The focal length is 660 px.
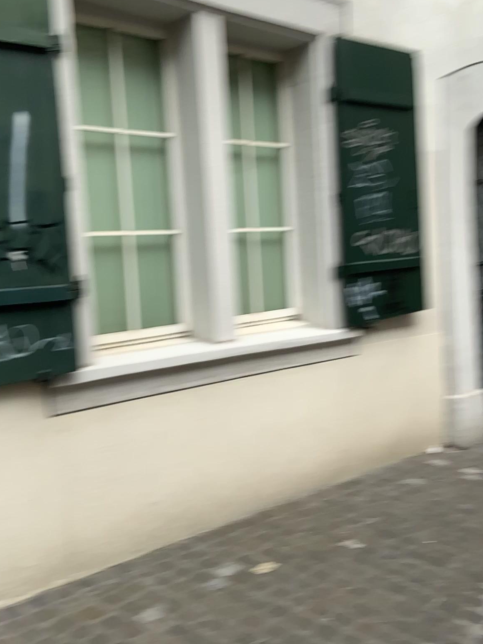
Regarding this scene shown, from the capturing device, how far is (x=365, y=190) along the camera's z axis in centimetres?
388

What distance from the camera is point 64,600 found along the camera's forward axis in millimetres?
2667

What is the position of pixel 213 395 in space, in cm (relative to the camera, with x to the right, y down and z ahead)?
(-14, 37, 335)

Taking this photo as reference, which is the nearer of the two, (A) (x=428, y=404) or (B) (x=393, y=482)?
(B) (x=393, y=482)

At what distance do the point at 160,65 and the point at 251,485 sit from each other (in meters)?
2.23

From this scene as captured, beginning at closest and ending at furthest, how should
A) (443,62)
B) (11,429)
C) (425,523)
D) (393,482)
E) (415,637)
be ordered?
(415,637)
(11,429)
(425,523)
(393,482)
(443,62)

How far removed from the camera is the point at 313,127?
12.4 feet

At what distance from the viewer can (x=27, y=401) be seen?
8.92 ft

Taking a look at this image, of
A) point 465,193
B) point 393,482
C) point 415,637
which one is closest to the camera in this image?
point 415,637

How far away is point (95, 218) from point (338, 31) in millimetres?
1795

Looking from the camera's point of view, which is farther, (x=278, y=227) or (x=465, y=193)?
(x=465, y=193)

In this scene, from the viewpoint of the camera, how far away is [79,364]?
2.83m

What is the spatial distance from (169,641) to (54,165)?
5.99 ft

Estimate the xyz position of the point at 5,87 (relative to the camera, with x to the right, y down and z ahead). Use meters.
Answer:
(-0.90, -0.89, 2.51)

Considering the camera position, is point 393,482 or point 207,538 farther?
point 393,482

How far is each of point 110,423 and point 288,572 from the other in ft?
3.25

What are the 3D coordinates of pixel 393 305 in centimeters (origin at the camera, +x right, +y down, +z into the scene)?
(94, -10, 410)

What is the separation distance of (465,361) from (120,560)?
2.86 metres

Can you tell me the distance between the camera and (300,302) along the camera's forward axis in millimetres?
4019

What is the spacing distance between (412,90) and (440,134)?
0.39 meters

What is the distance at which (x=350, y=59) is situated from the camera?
149 inches

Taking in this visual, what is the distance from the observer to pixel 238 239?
393 cm

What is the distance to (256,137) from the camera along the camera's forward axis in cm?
389
